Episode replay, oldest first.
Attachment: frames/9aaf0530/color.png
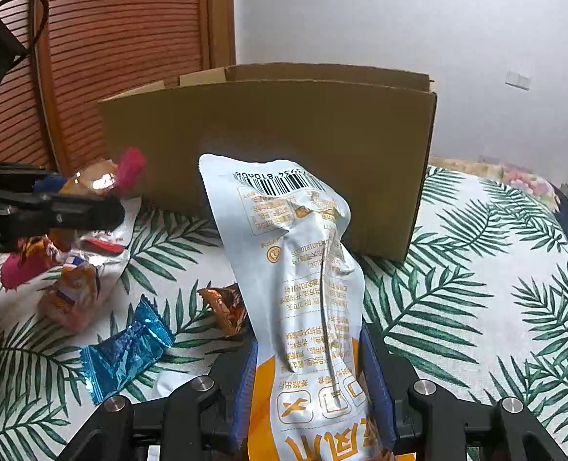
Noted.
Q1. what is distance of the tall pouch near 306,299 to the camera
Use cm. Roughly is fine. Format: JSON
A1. {"answer_cm": 10}

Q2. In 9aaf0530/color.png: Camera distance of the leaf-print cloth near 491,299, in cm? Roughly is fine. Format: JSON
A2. {"answer_cm": 17}

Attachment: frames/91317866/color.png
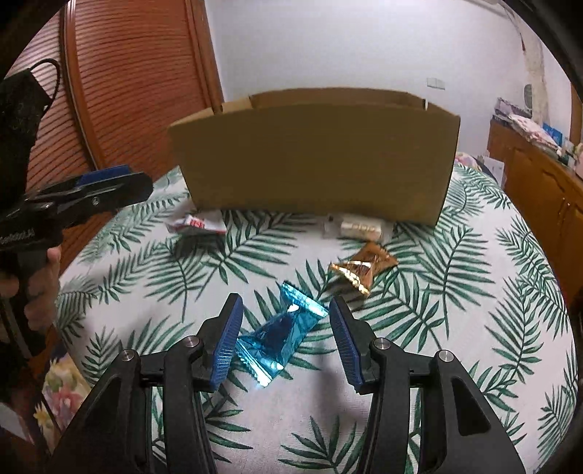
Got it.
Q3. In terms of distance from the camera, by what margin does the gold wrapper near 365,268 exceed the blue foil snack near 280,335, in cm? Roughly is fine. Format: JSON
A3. {"answer_cm": 3}

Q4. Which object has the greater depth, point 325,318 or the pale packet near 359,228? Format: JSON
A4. {"answer": "pale packet near 359,228"}

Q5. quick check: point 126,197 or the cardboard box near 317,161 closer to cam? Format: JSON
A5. {"answer": "point 126,197"}

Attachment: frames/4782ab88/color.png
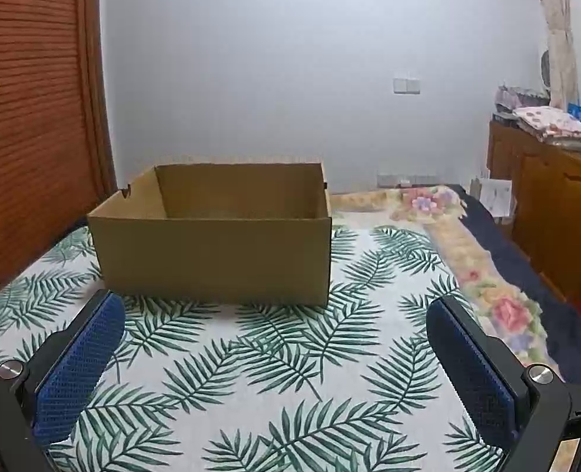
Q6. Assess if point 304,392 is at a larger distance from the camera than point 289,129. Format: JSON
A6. {"answer": false}

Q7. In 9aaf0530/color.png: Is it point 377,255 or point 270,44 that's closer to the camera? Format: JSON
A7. {"answer": "point 377,255"}

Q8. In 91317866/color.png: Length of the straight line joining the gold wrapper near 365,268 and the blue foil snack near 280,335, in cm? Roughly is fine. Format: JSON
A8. {"answer_cm": 8}

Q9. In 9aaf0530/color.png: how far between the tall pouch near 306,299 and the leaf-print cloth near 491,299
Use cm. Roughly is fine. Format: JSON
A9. {"answer_cm": 16}

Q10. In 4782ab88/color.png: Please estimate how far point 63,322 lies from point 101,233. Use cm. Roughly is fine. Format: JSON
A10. {"answer_cm": 13}

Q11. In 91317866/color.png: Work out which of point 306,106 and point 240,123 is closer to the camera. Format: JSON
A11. {"answer": "point 306,106"}

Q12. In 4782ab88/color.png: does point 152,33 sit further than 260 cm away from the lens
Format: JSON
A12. {"answer": false}

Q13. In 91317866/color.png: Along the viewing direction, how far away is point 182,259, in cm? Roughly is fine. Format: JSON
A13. {"answer_cm": 22}

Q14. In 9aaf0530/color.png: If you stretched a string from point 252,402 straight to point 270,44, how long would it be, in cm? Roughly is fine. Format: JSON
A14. {"answer_cm": 231}

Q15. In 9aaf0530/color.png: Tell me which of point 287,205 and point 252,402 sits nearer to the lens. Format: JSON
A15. {"answer": "point 252,402"}

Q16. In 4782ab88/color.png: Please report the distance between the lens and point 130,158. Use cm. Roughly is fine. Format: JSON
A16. {"answer_cm": 233}

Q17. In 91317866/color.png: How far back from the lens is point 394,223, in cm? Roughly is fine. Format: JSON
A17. {"answer_cm": 22}

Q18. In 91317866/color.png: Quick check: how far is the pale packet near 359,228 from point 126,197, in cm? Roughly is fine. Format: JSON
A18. {"answer_cm": 19}

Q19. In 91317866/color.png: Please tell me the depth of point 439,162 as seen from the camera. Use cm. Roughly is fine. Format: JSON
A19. {"answer_cm": 16}

